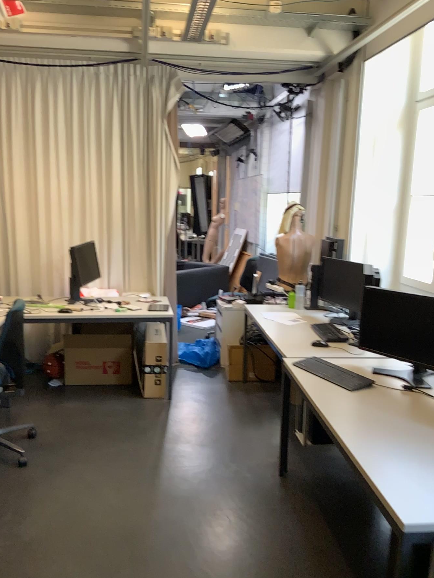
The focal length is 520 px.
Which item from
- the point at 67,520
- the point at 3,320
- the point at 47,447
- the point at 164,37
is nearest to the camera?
the point at 67,520

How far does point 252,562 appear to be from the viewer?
2.40 m

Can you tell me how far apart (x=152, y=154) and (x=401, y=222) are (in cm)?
236

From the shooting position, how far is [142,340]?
4547 millimetres

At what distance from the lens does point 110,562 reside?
2.36 m

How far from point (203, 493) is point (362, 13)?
155 inches

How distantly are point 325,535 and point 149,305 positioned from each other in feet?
8.91

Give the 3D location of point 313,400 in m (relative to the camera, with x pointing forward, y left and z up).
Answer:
(2.45, -0.45, -0.53)

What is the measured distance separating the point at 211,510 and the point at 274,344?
1.16 meters

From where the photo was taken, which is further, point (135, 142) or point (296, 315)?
point (135, 142)

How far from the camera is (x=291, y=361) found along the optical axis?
2975 millimetres

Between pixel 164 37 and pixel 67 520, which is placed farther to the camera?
pixel 164 37

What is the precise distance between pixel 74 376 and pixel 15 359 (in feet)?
4.18

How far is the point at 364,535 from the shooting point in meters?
2.56

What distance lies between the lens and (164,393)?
444cm

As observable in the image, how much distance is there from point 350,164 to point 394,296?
2119 mm

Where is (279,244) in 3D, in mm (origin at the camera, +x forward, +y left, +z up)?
(4906, -588, 415)

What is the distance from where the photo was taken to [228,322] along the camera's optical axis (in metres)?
4.83

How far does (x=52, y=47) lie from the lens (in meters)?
4.06

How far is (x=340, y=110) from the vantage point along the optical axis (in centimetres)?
454

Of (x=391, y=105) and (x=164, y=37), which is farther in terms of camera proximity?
(x=391, y=105)

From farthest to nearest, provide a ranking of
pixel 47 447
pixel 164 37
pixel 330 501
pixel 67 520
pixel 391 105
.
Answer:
pixel 391 105
pixel 164 37
pixel 47 447
pixel 330 501
pixel 67 520

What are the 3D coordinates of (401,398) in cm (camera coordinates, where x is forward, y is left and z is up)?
(246, -87, -52)
